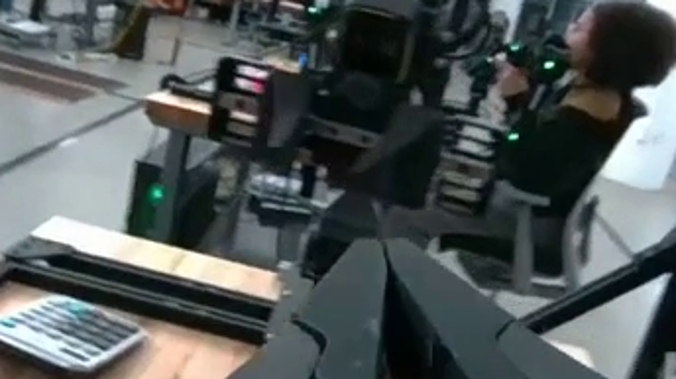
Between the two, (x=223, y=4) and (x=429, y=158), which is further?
(x=223, y=4)

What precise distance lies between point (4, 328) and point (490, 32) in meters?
0.507

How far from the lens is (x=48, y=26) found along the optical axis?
17.857 ft

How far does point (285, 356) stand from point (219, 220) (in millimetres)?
2584

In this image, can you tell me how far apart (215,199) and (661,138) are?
402.9cm

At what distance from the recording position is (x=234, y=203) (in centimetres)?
271.1

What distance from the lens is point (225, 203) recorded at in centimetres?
264.6

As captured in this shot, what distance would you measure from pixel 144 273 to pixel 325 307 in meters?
0.753

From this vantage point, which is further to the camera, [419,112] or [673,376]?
[673,376]

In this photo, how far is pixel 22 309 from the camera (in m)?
0.650

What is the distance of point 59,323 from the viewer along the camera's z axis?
647 mm

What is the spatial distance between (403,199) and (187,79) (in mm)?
1822

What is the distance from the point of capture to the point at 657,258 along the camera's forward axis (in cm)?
66.4

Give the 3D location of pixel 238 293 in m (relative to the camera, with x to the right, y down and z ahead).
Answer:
(-0.123, 0.128, 0.797)

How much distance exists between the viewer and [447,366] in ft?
0.223

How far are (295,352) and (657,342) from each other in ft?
2.407

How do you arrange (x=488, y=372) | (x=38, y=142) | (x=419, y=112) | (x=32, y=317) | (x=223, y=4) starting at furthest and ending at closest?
(x=223, y=4) → (x=38, y=142) → (x=32, y=317) → (x=419, y=112) → (x=488, y=372)

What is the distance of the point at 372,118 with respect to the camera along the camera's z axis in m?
0.398

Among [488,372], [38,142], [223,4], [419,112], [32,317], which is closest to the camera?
[488,372]

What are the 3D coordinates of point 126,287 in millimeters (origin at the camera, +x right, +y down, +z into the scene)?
(-249, 115, 752)

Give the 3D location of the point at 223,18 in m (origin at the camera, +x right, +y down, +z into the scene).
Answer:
(-0.962, -1.432, 5.253)

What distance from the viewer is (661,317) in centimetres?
68.5
